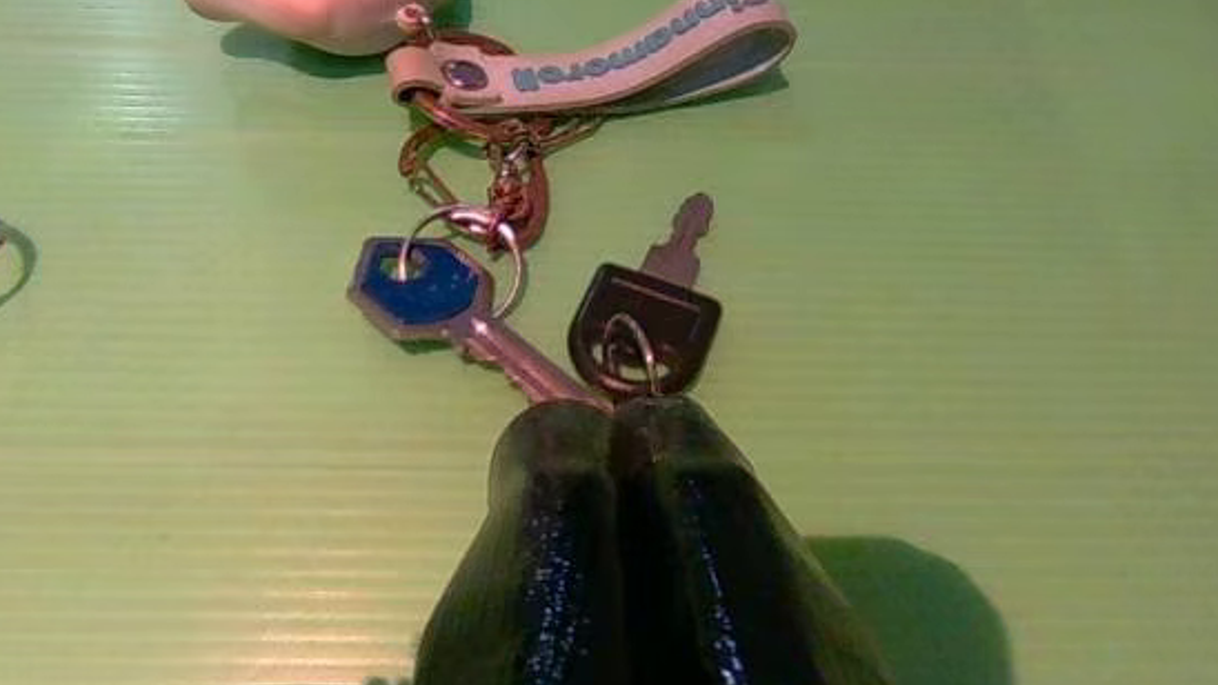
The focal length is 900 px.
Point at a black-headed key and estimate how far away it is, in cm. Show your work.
Position in the image: (656, 296)
Opposite edges: (600, 265), (717, 324)
Size in the image = sqrt((717 - 600)^2 + (324 - 265)^2) = 131 px
True size: about 2.0 cm
Depth = focal length * true size / size in the image = 900 * 2.0 / 131 = 13.7 cm
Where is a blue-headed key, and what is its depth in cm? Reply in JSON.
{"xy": [438, 303], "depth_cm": 13.6}
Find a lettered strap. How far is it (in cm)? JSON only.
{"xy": [714, 41], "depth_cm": 15.2}
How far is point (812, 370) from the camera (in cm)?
13.7
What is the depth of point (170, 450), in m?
0.127
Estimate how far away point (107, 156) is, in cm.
15.5
